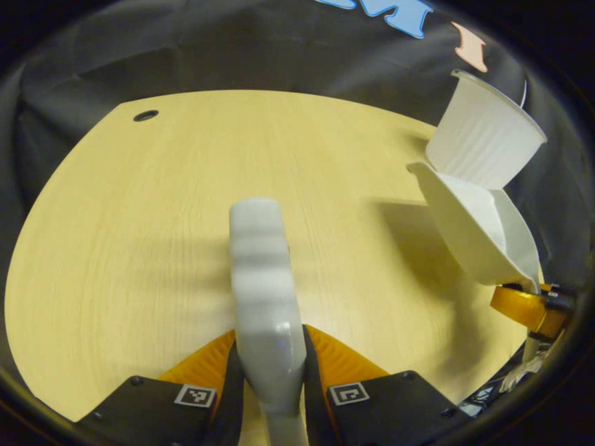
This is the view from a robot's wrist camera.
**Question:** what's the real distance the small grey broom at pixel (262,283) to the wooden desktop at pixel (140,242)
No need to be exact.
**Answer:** Best guess: 139 mm.

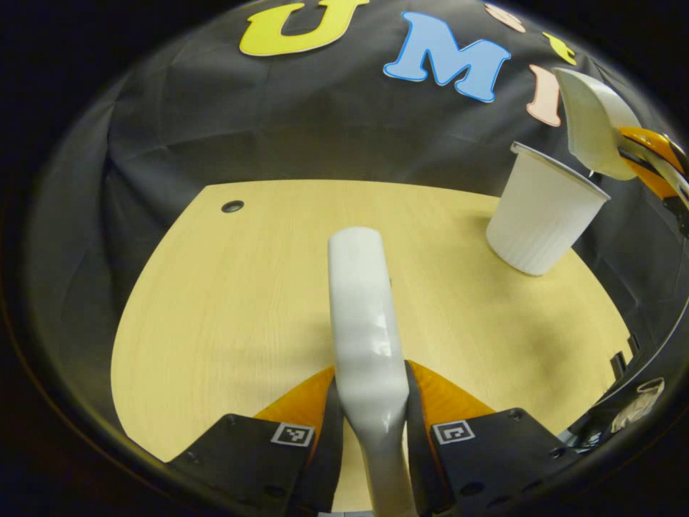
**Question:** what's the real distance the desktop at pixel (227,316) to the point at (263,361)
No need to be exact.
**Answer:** Best guess: 83 mm.

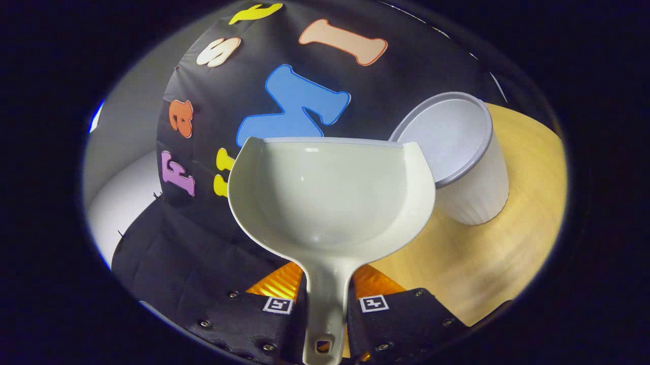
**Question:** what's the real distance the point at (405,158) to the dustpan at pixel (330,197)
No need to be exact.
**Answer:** Best guess: 97 mm.

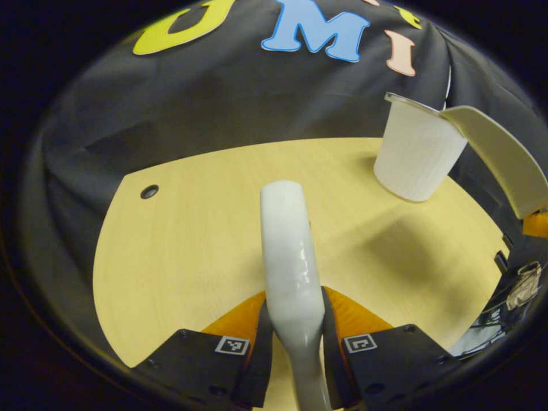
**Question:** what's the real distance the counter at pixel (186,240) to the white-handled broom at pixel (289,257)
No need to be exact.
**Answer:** Best guess: 197 mm.

